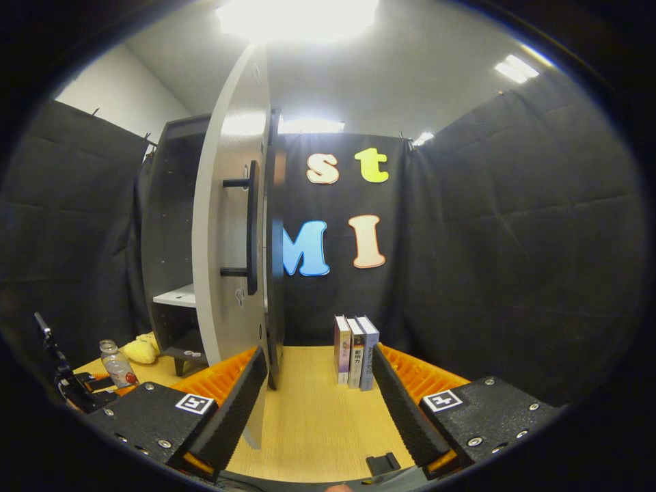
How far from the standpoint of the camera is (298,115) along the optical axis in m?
2.14

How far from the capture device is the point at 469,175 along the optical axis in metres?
0.73

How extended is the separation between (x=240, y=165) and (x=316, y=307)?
88.8 centimetres

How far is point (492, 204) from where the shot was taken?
0.63m

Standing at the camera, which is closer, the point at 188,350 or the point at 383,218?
the point at 188,350

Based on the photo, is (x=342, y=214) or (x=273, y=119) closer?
(x=273, y=119)

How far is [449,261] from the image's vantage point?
826 mm

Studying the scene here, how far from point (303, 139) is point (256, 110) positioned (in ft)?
3.14

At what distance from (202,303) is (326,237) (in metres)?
0.91

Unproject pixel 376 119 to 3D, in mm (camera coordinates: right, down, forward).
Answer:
(599, -1715, 2171)

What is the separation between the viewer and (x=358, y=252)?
3.436 feet

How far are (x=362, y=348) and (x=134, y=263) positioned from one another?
113.1 centimetres

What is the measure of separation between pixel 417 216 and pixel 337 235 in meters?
0.42

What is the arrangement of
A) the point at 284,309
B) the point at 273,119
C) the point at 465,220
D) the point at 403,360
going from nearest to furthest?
the point at 403,360
the point at 273,119
the point at 465,220
the point at 284,309

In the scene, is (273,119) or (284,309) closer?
(273,119)

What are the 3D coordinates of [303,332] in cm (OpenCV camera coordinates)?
(-11.9, 47.9, 99.0)

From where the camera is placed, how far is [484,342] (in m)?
0.58

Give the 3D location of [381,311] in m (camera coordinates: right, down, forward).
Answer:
(0.268, 0.363, 1.017)

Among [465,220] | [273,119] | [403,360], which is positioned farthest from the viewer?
[465,220]

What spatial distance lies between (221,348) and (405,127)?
9.827ft

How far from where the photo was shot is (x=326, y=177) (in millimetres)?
1105

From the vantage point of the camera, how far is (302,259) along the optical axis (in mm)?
1023

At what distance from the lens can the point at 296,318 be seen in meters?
0.99
